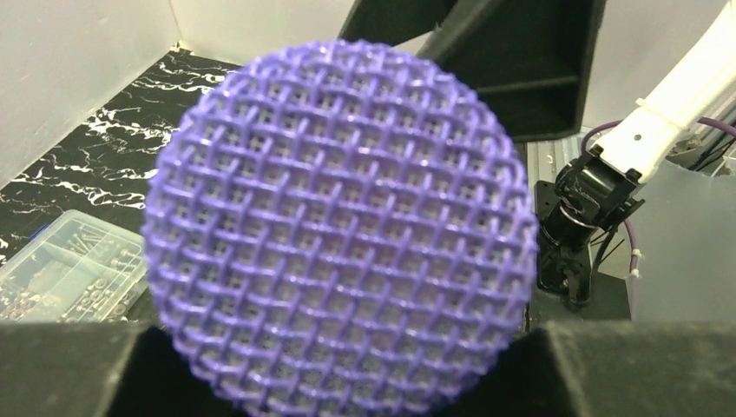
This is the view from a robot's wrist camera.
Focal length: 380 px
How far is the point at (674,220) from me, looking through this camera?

575mm

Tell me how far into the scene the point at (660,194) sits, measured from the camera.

610mm

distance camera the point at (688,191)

619mm

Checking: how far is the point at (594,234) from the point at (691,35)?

344mm

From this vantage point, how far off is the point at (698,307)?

481mm

